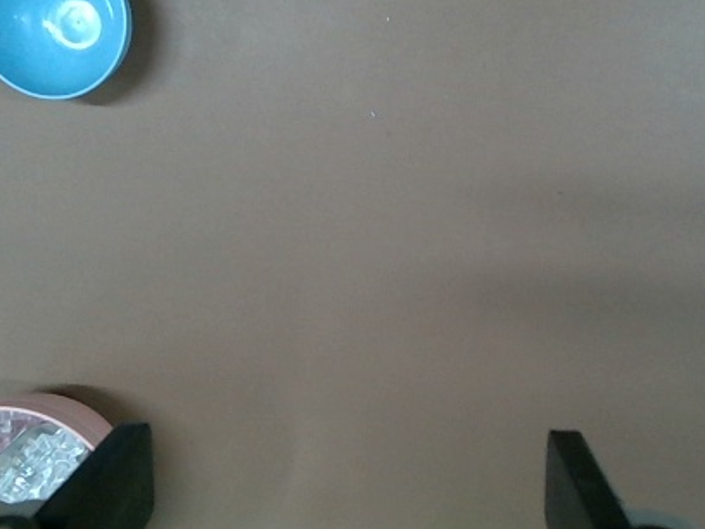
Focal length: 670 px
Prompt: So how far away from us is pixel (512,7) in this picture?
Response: 57.7 cm.

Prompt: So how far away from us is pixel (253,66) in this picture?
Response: 60.6 cm.

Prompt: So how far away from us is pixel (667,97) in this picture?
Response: 58.8 cm.

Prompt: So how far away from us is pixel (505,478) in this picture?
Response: 69.5 cm.

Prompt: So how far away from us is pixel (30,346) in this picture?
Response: 69.2 cm.

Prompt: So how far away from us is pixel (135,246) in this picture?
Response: 65.8 cm.

